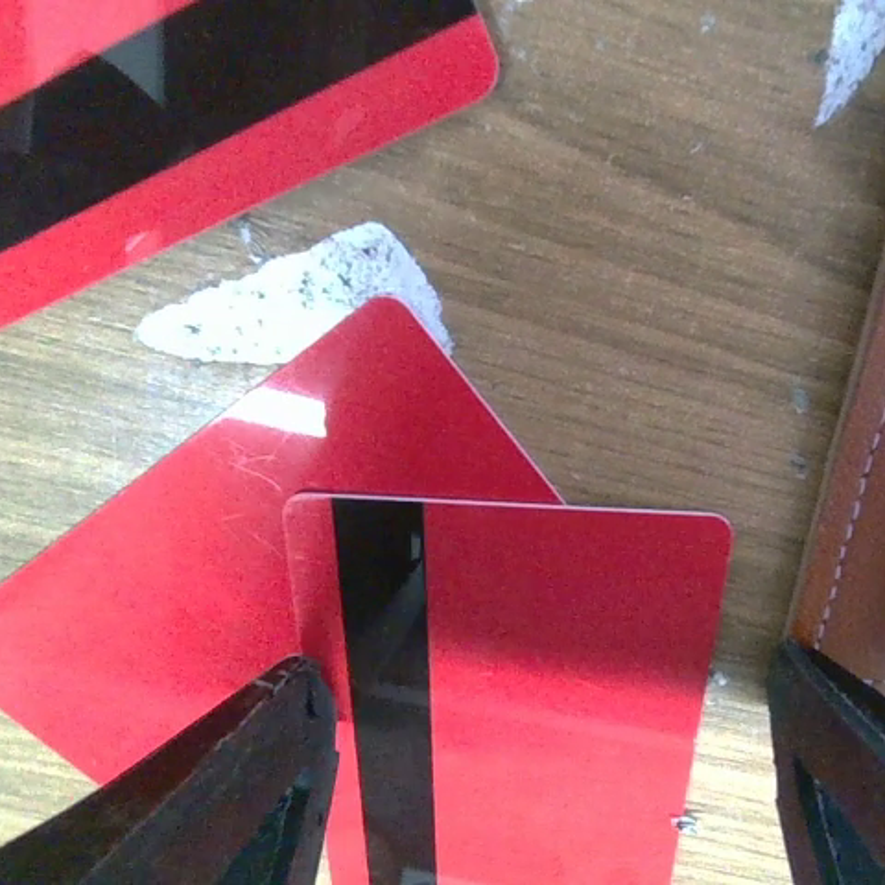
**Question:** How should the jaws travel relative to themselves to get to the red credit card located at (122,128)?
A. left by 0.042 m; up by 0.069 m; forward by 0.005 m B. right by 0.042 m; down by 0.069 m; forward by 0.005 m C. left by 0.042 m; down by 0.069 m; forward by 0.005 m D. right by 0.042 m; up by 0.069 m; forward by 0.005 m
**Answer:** A.

